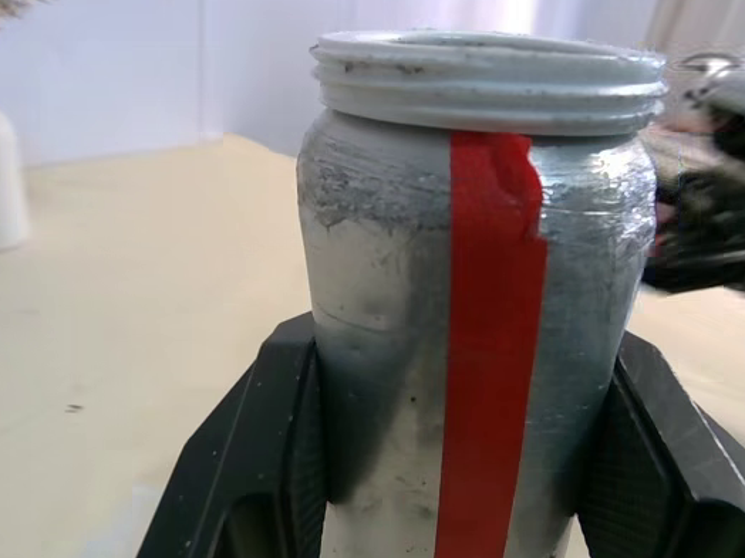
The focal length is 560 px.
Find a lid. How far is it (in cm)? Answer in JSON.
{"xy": [435, 78], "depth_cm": 5.7}
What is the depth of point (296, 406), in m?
0.069
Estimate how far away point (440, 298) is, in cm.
6.1
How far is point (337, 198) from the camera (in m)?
0.064
